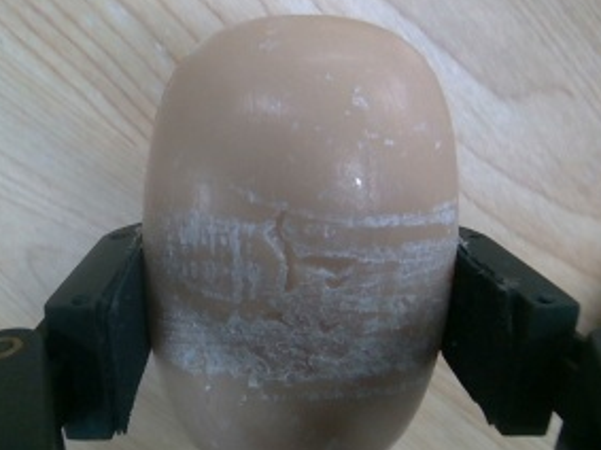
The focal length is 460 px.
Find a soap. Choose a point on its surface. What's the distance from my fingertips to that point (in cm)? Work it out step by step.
Where the fingertips would meet: at (301, 268), depth: about 11.2 cm
Soap: at (300, 194), depth: about 7.0 cm
Forward = object depth - fingertip depth = 7.0 - 11.2 = -4.2 cm
Right of the fingertips: about -0.3 cm
Down from the fingertips: about -1.4 cm
Distance = sqrt(forward^2 + right^2 + down^2) = sqrt((-4.2)^2 + (-0.3)^2 + (-1.4)^2) = 4.4 cm
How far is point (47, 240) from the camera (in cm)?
13.2
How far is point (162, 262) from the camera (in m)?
0.08
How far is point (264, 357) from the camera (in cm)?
7.8
